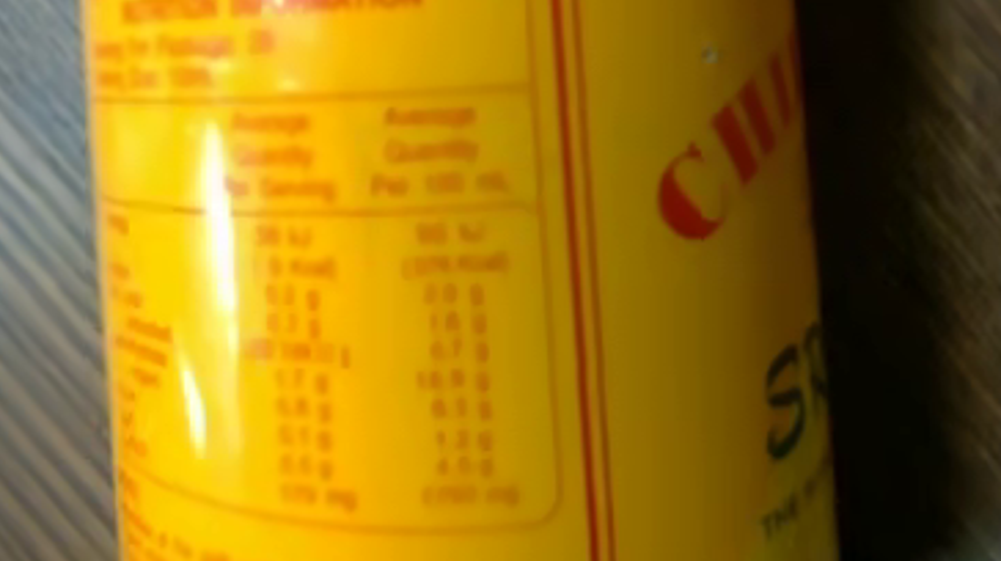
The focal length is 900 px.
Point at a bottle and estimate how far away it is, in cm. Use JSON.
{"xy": [474, 433], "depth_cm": 5.5}
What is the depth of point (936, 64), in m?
0.075
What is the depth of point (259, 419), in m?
0.057
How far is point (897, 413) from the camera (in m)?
0.087
